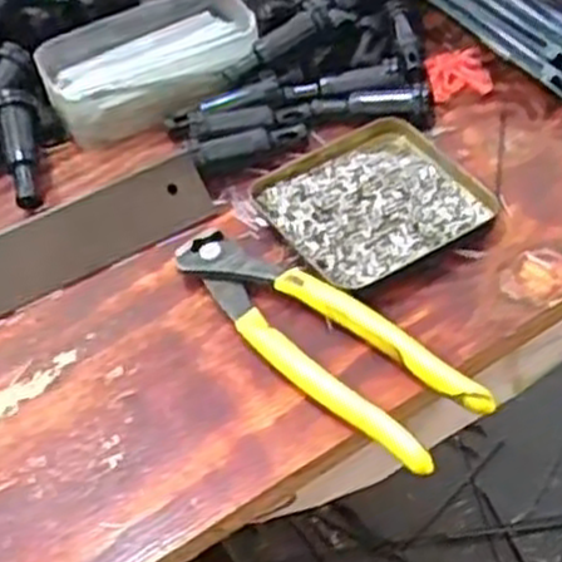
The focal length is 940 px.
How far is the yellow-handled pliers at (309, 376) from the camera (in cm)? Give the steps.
Edge pixels: (176, 265), (425, 448)
Physical span parallel to the image plane: about 13.6 cm
Apparent span = sqrt((425 - 176)^2 + (448 - 265)^2) = 309 px
Distance from the camera = focal length * physical span / apparent span = 940 * 13.6 / 309 = 41.4 cm
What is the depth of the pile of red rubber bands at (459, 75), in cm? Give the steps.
Edge pixels: (429, 84), (489, 72)
Physical span parallel to the image plane: about 3.5 cm
Apparent span = sqrt((489 - 429)^2 + (84 - 72)^2) = 61 px
Distance from the camera = focal length * physical span / apparent span = 940 * 3.5 / 61 = 53.9 cm
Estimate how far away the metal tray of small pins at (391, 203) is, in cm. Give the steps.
Edge pixels: (251, 189), (501, 208)
Physical span parallel to the image plane: about 12.6 cm
Apparent span = sqrt((501 - 251)^2 + (208 - 189)^2) = 251 px
Distance from the camera = focal length * physical span / apparent span = 940 * 12.6 / 251 = 47.2 cm
